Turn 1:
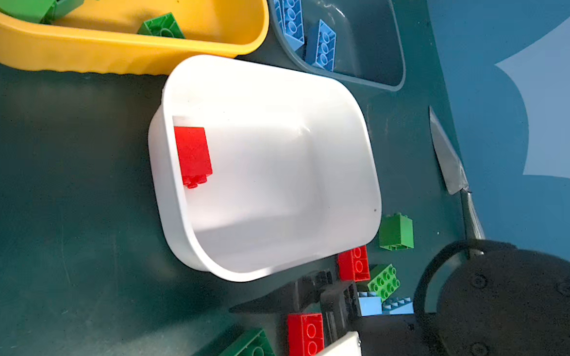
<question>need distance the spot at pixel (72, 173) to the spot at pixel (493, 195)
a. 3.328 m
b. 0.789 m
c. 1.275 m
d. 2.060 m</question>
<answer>b. 0.789 m</answer>
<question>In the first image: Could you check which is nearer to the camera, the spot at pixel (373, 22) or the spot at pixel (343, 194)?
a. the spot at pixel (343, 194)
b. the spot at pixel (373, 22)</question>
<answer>a. the spot at pixel (343, 194)</answer>
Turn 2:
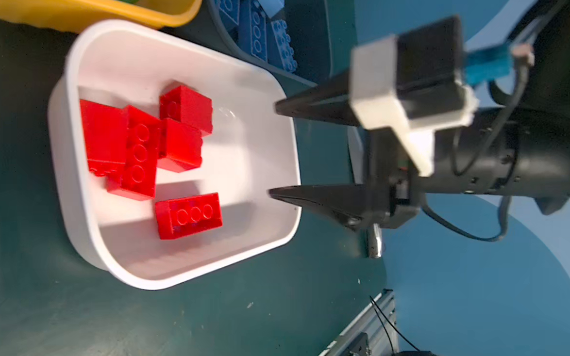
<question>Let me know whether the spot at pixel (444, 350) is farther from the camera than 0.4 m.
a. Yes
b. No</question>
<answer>a. Yes</answer>
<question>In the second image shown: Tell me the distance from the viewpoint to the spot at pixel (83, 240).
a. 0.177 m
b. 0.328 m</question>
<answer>a. 0.177 m</answer>
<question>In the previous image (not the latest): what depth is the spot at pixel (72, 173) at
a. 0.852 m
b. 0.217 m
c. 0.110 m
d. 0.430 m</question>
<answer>b. 0.217 m</answer>
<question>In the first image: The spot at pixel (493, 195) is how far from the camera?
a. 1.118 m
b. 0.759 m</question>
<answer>b. 0.759 m</answer>
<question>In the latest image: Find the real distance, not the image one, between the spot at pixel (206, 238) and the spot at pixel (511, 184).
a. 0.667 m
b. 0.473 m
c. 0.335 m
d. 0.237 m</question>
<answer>d. 0.237 m</answer>
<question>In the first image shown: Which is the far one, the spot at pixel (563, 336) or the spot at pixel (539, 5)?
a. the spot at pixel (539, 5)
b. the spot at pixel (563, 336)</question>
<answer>a. the spot at pixel (539, 5)</answer>
